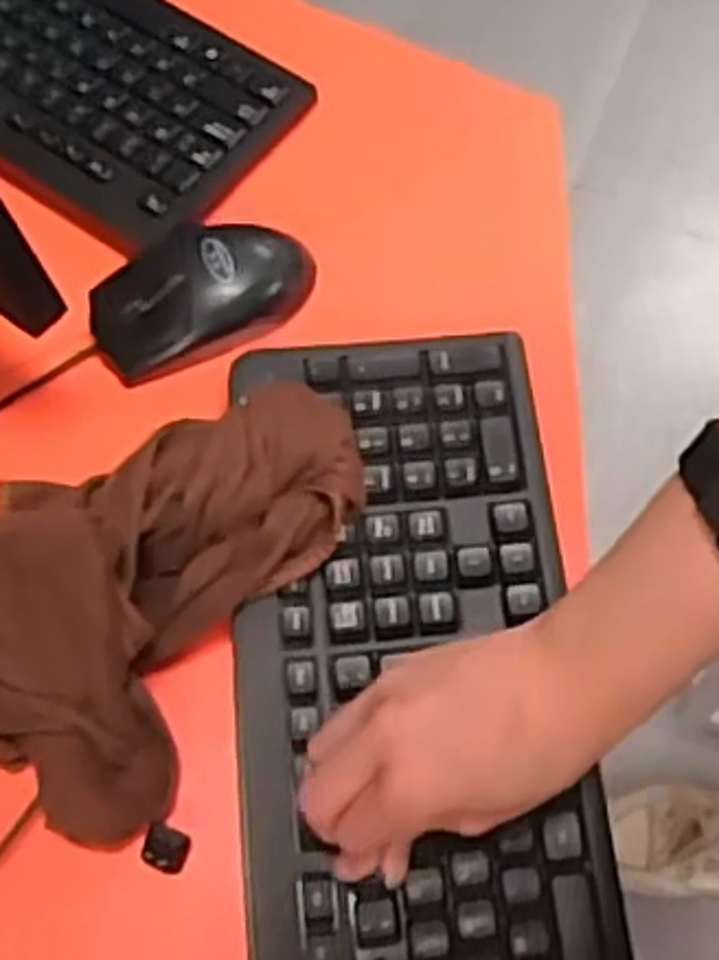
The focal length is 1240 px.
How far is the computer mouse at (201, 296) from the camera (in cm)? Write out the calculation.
Opposite edges: (94, 346), (308, 252)
True size ≈ 11.3 cm
Apparent size = √((308 - 94)² + (346 - 252)²) = 234 px
Distance = focal length × true size / apparent size = 1240 × 11.3 / 234 = 59.9 cm
